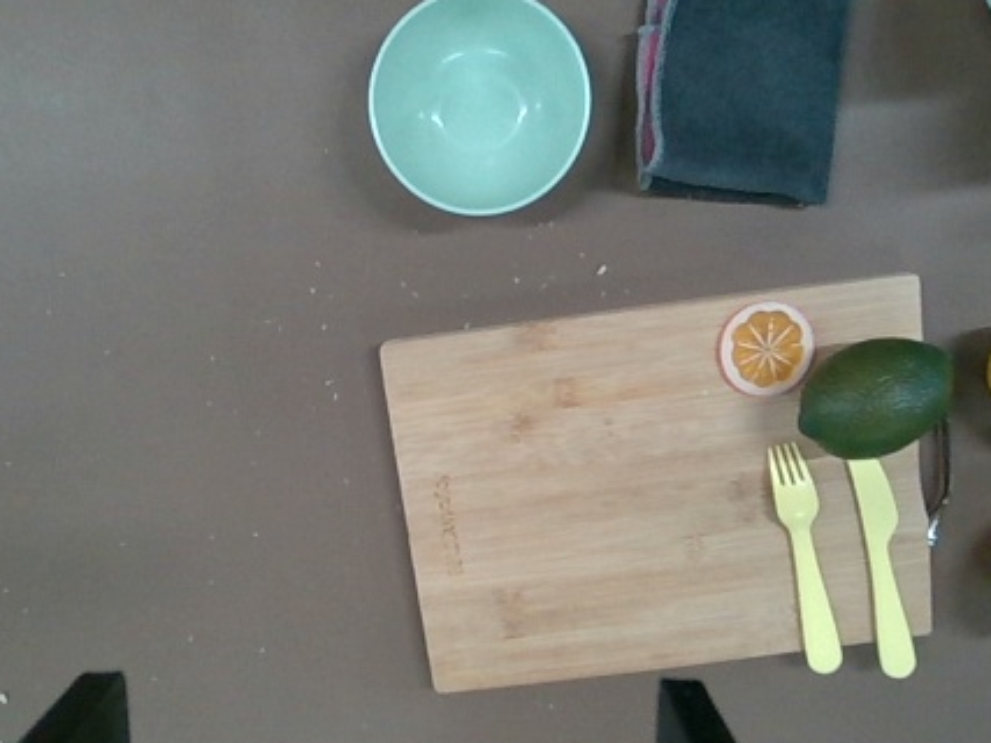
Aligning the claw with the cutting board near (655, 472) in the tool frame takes 13.6 cm to the right and 4.8 cm down.
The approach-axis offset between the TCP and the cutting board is 39.3 cm.
